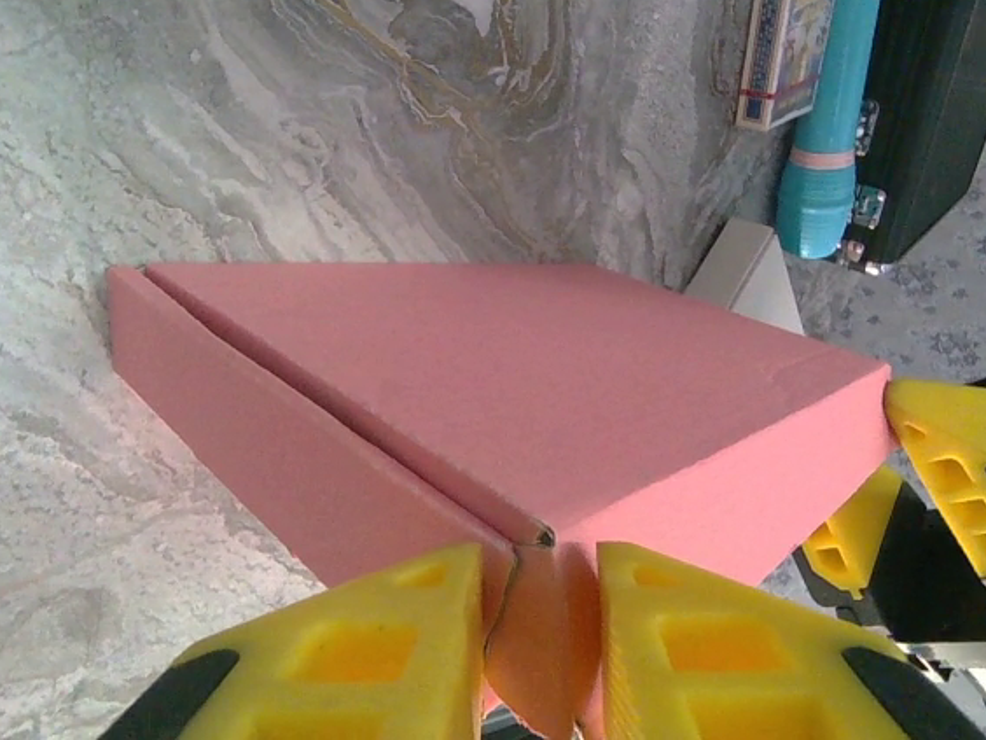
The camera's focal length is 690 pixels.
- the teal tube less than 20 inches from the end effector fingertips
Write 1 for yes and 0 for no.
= 1
